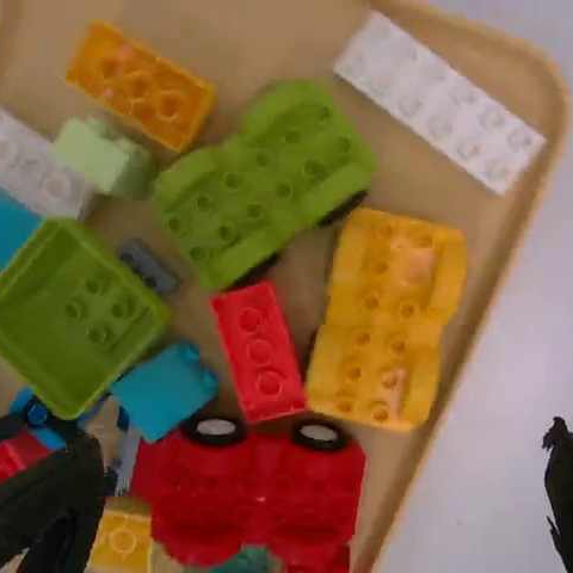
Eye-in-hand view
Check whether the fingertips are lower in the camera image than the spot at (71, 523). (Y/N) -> N.
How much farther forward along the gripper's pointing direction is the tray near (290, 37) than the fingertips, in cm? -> Around 18.0 centimetres forward.
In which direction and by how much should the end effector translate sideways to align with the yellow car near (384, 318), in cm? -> Estimate: 2.6 centimetres to the right.
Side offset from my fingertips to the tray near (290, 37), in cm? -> 1.6 centimetres to the left.
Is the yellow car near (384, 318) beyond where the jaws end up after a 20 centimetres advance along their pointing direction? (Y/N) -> N.
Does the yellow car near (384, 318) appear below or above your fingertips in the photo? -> The yellow car near (384, 318) appears above the fingertips in the photo.
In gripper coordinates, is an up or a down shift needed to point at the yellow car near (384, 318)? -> Move down.
